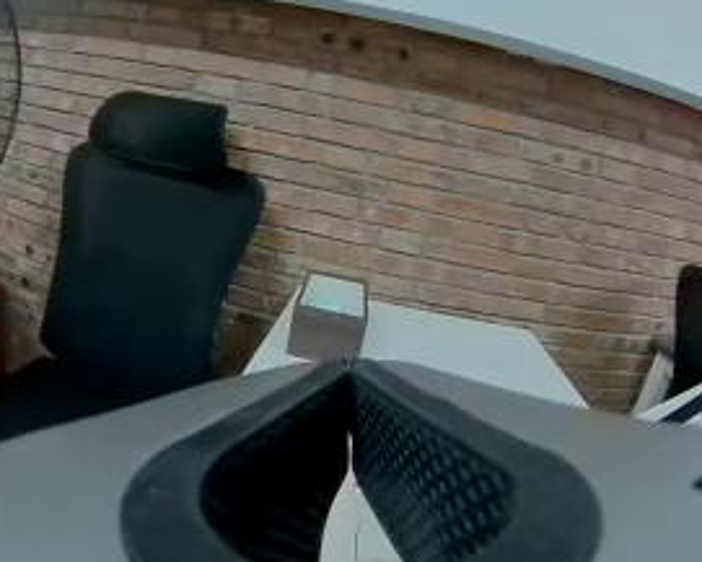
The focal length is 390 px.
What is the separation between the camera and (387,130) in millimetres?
897

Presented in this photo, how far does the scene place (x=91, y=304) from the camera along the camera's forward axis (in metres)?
0.865

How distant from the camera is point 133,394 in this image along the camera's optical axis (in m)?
0.919

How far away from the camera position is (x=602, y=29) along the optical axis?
2.224 ft

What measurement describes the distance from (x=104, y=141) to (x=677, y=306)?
1.498 metres

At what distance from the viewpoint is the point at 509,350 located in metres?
0.888

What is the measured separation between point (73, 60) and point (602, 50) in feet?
4.659

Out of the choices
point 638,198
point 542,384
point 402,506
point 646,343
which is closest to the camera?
point 402,506

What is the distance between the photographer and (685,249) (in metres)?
0.974

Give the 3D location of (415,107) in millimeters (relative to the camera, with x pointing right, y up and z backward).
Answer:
(162, 415, -875)

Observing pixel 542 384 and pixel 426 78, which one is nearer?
pixel 542 384

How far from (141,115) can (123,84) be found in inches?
9.03

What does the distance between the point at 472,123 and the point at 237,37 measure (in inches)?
25.40

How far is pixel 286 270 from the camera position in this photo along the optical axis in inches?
40.23

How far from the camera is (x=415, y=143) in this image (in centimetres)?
90.5

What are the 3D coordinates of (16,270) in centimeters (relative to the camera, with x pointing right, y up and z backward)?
(-108.6, -3.4, -107.5)

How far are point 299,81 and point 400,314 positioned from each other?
631mm

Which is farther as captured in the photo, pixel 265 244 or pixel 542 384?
pixel 265 244

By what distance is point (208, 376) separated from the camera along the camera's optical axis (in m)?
0.920

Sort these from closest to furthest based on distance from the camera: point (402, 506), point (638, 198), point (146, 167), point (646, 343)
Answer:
1. point (402, 506)
2. point (146, 167)
3. point (638, 198)
4. point (646, 343)

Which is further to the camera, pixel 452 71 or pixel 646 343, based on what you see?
pixel 646 343

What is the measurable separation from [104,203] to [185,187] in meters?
0.211

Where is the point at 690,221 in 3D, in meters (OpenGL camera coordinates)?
(0.999, 0.111, -0.946)
